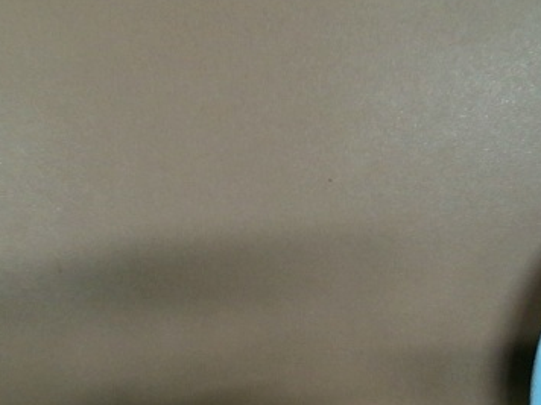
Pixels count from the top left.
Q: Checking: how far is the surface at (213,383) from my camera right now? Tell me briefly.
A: From the lens, the surface at (213,383) is about 0.259 metres away.
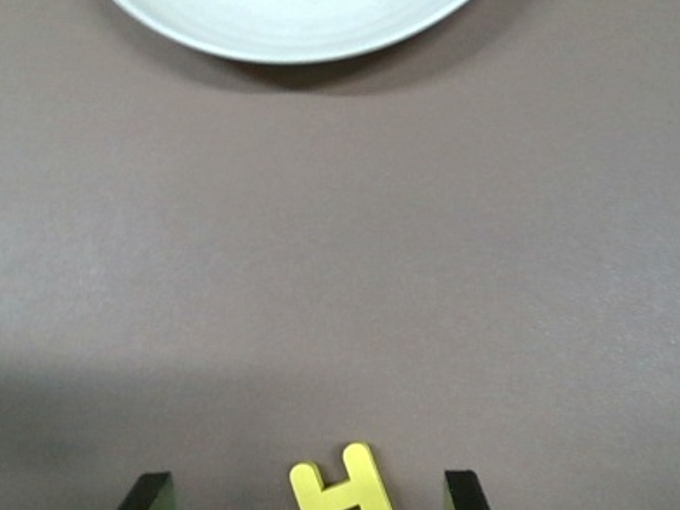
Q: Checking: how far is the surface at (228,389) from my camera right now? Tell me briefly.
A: From the lens, the surface at (228,389) is about 0.255 metres away.
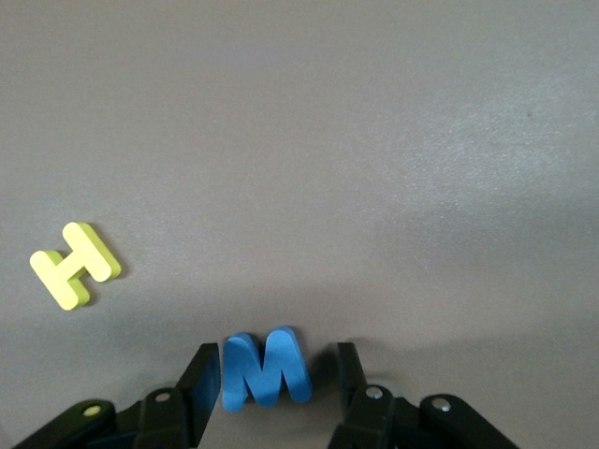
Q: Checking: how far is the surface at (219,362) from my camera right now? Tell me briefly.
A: From the lens, the surface at (219,362) is about 0.157 metres away.
